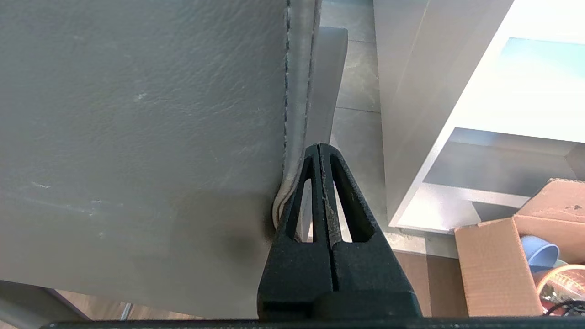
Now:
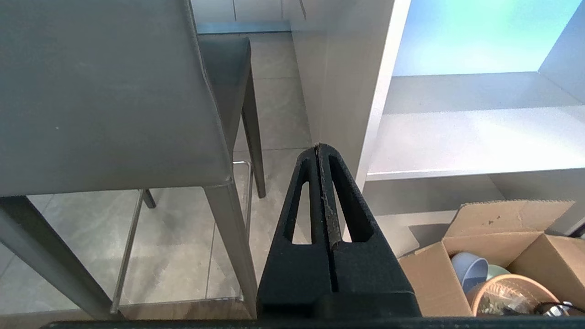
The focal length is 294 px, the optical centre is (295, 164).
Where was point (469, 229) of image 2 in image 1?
[548, 211]
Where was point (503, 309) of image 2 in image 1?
[567, 301]
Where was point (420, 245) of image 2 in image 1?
[483, 220]
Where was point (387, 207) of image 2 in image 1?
[451, 179]
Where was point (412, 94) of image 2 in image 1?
[518, 57]
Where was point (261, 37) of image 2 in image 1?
out of view
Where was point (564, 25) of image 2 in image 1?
out of view
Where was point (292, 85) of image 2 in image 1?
[364, 50]
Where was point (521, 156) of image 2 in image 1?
out of view
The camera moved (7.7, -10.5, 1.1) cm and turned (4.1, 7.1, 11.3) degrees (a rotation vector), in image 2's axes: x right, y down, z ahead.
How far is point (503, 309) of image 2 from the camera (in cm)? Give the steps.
In image 1: (567, 301)
Lens distortion: small
With the camera's turn undone = (567, 301) rotated by (-4.1, -7.1, -11.3) degrees = (533, 262)
Disparity in y = 262 − 309 = -47 px
Pixels from centre = 262 − 164 = 98 px
Depth = (focal length × move down − pixels from centre × move ahead) / disparity = (294 × (-10.5) − 98 × 1.1) / (-47) = (-3087 − 107.8) / (-47) = -3194.8 / (-47) = 68.0 cm
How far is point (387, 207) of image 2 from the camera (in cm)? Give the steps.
In image 1: (451, 179)
Lens distortion: small
With the camera's turn undone = (451, 179) rotated by (-4.1, -7.1, -11.3) degrees = (409, 173)
Disparity in y = 173 − 207 = -34 px
Pixels from centre = 173 − 164 = 9 px
Depth = (focal length × move down − pixels from centre × move ahead) / disparity = (294 × (-10.5) − 9 × 1.1) / (-34) = (-3087 − 9.9) / (-34) = -3096.9 / (-34) = 91.1 cm
